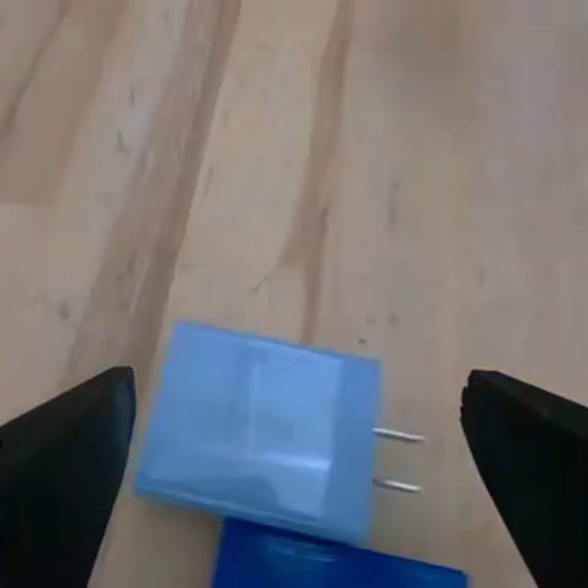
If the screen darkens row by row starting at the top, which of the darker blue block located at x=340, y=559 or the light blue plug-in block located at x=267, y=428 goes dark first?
the light blue plug-in block
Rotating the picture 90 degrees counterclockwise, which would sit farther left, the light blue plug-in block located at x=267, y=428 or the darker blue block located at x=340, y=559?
the light blue plug-in block
